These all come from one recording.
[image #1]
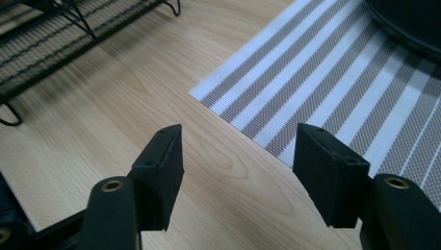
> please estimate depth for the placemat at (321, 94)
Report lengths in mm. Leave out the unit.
188
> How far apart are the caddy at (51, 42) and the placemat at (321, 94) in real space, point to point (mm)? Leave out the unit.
283
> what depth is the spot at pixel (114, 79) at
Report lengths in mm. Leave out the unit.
213
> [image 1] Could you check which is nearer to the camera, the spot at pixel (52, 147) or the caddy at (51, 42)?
spot at pixel (52, 147)
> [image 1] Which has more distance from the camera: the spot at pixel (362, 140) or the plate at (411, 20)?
plate at (411, 20)
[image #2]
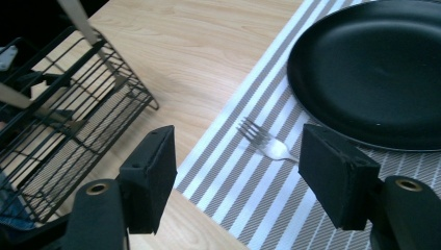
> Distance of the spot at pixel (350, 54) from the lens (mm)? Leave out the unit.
280
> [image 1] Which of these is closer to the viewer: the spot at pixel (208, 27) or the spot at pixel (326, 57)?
spot at pixel (326, 57)
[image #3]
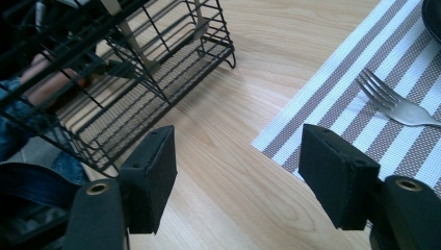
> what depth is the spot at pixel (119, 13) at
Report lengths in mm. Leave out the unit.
167
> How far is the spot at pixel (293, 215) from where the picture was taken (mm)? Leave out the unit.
172
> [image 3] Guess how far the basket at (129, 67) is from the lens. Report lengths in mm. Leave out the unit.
336
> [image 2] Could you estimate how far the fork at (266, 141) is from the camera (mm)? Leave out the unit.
262
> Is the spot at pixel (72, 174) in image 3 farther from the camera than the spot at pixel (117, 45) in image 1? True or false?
True
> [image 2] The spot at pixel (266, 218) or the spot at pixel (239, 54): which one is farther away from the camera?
spot at pixel (239, 54)
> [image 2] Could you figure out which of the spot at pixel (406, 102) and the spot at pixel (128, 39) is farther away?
spot at pixel (128, 39)
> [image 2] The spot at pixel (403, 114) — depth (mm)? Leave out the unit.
228
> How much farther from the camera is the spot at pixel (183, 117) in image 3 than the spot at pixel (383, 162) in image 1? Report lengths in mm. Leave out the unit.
114
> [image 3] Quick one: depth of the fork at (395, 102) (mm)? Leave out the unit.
193
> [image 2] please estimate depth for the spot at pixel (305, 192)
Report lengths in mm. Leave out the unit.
224
